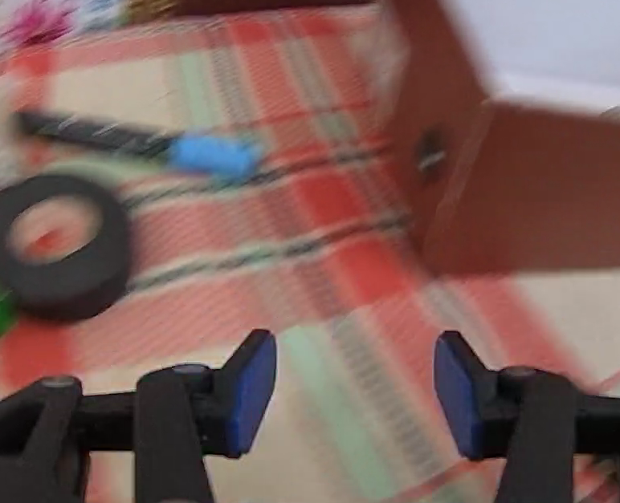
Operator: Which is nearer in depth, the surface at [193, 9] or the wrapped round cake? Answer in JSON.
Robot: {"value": null}
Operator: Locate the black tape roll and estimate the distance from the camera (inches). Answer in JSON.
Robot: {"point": [54, 245], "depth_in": 9.2}
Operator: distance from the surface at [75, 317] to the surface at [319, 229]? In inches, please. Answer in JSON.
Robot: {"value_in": 4.6}
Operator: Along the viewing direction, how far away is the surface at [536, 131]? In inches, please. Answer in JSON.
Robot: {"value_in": 7.8}
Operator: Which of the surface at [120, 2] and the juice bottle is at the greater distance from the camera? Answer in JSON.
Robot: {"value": null}
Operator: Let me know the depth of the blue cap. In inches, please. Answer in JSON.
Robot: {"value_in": 11.3}
